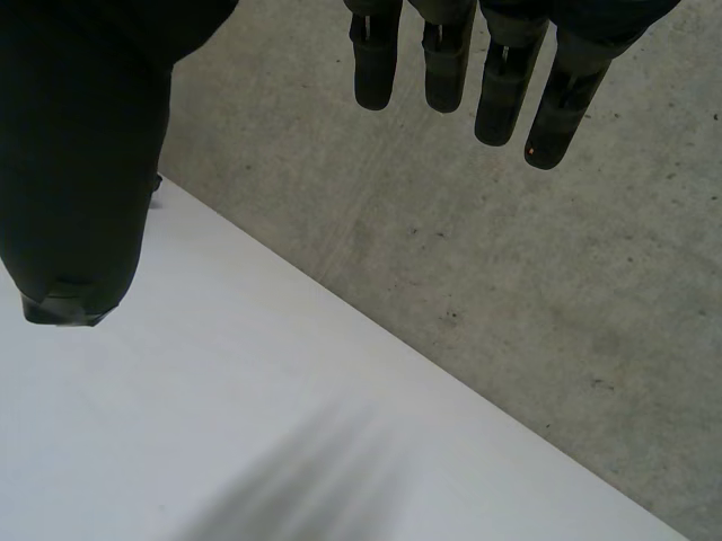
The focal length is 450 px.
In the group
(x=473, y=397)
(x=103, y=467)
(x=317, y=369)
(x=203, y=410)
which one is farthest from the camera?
(x=473, y=397)

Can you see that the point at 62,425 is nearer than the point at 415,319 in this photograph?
Yes

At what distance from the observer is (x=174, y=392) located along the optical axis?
0.34 meters

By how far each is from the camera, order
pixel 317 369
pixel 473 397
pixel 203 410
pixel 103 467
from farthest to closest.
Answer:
pixel 473 397
pixel 317 369
pixel 203 410
pixel 103 467

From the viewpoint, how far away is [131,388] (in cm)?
32.4

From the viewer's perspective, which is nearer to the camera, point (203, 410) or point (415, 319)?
point (203, 410)

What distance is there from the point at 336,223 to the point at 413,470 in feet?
1.32

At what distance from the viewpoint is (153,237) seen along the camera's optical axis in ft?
1.86

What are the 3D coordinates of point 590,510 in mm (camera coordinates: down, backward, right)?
(272, -491, 260)

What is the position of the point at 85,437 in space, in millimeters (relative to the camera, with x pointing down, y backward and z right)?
(106, -271, -168)

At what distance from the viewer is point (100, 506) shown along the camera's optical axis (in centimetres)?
24.0

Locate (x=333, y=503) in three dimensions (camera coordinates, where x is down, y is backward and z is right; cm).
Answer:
(17.1, -32.0, -1.7)

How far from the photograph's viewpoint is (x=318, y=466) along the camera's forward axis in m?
0.34

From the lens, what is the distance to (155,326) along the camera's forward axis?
0.40m

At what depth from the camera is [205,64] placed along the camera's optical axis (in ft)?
2.54

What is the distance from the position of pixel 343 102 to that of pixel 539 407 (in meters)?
0.53

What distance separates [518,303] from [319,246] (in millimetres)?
313

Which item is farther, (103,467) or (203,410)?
(203,410)

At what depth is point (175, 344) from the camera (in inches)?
15.48

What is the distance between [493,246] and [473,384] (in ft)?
0.66

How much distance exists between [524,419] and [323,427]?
1.157 feet

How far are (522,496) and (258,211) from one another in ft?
1.85

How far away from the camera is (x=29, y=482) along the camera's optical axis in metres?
0.23
